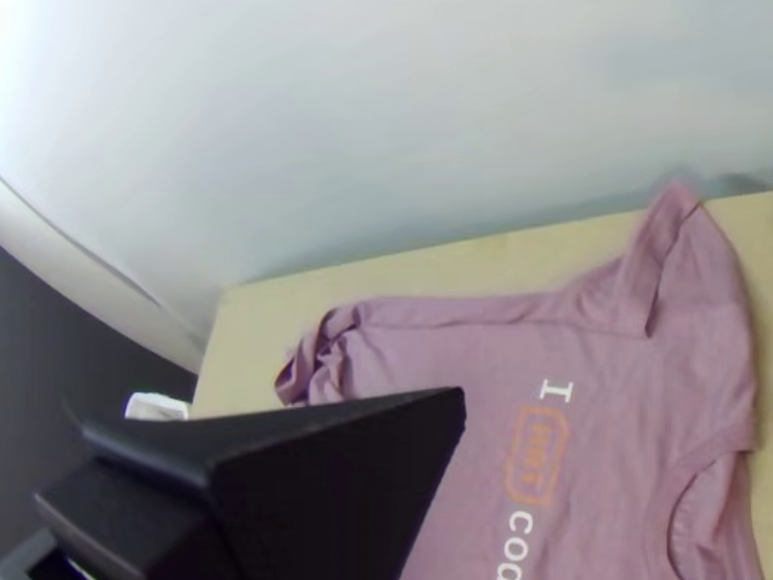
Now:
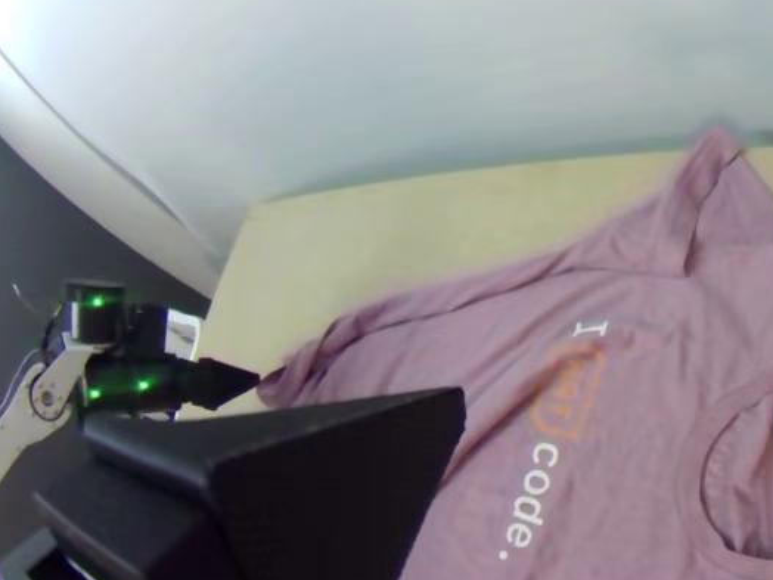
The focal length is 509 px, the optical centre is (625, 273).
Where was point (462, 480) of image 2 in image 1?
[448, 548]
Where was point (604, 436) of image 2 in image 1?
[572, 502]
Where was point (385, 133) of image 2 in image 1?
[344, 215]
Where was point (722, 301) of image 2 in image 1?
[674, 363]
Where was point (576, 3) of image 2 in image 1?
[507, 80]
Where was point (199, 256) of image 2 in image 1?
[182, 336]
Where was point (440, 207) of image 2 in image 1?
[402, 285]
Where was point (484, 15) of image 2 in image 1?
[421, 99]
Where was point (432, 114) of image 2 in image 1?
[386, 195]
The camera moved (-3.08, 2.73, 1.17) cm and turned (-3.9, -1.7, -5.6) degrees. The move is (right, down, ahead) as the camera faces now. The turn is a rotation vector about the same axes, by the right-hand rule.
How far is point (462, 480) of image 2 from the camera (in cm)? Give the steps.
In image 1: (448, 548)
Lens distortion: too large to triangulate
Depth by eye ~ 38.5 cm
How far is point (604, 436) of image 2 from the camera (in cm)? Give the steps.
In image 1: (572, 502)
Lens distortion: too large to triangulate
Depth by eye ~ 37.3 cm
